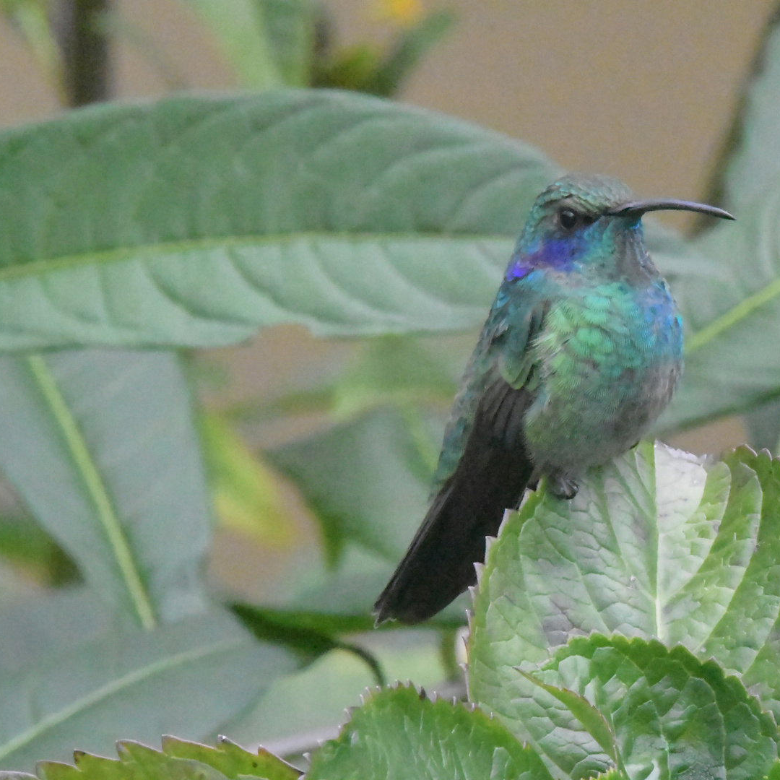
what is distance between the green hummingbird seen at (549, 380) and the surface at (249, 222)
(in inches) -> 3 inches
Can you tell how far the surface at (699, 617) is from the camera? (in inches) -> It's roughly 9 inches from the lens.
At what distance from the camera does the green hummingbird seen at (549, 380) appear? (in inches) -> It's roughly 12 inches from the lens.
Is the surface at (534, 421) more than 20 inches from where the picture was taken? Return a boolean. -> False
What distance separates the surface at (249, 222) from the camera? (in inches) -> Roughly 13 inches from the viewpoint.
